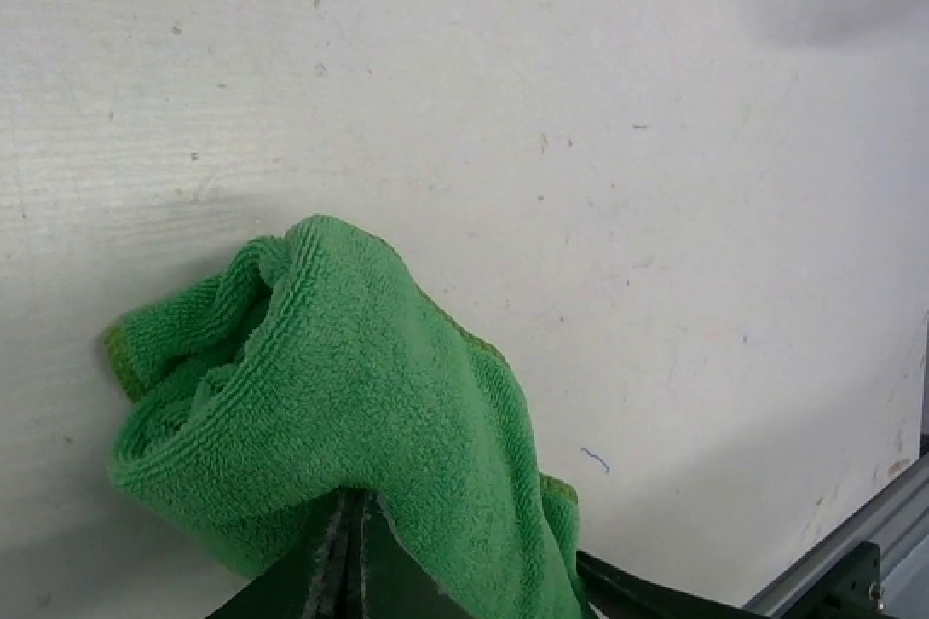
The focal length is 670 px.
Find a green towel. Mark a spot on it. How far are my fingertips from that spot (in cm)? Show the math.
Where the fingertips would meet: pixel (357, 499), depth: about 14.8 cm
Green towel: pixel (302, 376), depth: about 12.8 cm
Forward = object depth - fingertip depth = 12.8 - 14.8 = -2.0 cm
Right of the fingertips: about -0.9 cm
Down from the fingertips: about -2.7 cm
Distance = sqrt(forward^2 + right^2 + down^2) = sqrt((-2.0)^2 + (-0.9)^2 + (-2.7)^2) = 3.5 cm
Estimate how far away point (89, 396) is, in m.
0.164
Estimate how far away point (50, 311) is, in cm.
15.7
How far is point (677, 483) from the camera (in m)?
0.335
